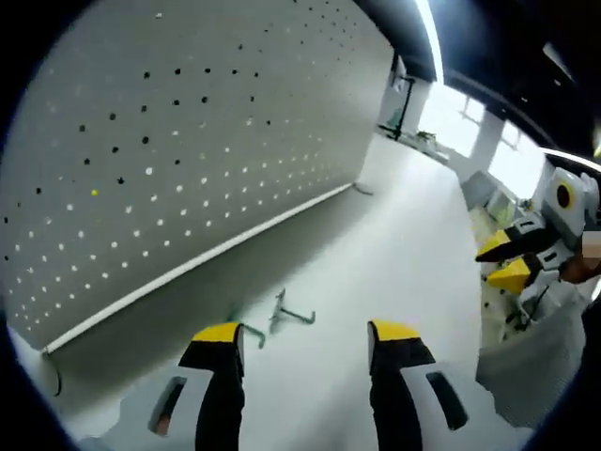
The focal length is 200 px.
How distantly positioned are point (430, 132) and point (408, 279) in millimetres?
5499

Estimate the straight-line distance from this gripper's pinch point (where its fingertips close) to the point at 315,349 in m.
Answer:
0.075

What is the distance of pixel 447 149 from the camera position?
388.4 cm

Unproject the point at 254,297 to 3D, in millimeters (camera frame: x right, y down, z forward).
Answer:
(-52, 71, 198)

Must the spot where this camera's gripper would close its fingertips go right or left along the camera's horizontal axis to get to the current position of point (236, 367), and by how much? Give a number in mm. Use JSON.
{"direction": "left", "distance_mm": 28}

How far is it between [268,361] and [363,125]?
1.390 feet

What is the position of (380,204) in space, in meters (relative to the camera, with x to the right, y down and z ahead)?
(0.176, -0.058, 0.429)

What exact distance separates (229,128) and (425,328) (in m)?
0.312

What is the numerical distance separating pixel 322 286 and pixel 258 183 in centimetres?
14.3

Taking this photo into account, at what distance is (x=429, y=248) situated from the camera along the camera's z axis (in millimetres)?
331

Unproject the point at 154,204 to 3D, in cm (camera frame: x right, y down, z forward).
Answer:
(-12.9, -2.2, 13.6)

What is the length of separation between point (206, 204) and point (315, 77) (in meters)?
0.199

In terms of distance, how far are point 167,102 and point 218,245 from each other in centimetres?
17.4

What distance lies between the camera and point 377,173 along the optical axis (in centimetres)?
61.0

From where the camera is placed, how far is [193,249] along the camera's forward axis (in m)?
0.200

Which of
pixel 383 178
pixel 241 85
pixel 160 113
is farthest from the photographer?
pixel 383 178

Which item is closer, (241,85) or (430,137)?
(241,85)

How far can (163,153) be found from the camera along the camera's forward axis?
121 millimetres

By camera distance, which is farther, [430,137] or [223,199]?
[430,137]

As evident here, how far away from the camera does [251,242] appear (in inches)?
10.26

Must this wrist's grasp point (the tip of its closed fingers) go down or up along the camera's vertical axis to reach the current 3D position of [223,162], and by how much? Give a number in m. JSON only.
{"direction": "up", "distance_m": 0.116}

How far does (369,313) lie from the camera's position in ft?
0.675

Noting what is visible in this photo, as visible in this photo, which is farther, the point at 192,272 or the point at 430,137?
the point at 430,137

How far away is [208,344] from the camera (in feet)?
0.260

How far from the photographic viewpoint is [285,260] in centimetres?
24.8

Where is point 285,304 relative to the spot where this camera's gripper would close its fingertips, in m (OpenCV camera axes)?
(-0.016, 0.028, 0.075)

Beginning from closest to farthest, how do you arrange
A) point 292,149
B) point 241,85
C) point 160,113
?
1. point 160,113
2. point 241,85
3. point 292,149
